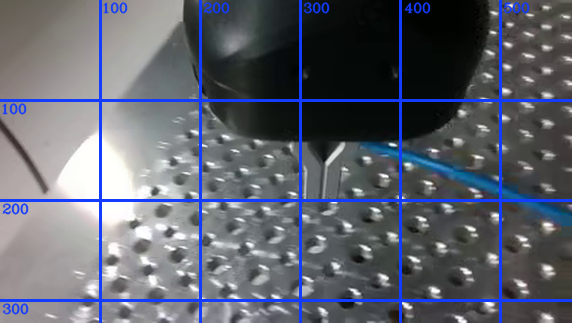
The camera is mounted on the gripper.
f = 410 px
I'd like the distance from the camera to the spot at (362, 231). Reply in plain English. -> I'd say 18.4 centimeters.
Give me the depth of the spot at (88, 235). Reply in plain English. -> 20.5 centimeters from the camera.
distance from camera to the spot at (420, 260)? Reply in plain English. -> I'd say 17.2 centimeters.
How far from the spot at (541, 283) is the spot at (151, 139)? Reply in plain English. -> Around 20.5 centimeters.
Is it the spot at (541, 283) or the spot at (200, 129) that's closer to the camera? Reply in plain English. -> the spot at (541, 283)
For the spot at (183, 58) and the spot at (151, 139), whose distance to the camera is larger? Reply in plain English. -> The spot at (183, 58) is further away.
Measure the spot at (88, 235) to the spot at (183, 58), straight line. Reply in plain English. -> Around 13.6 centimeters, point to point.
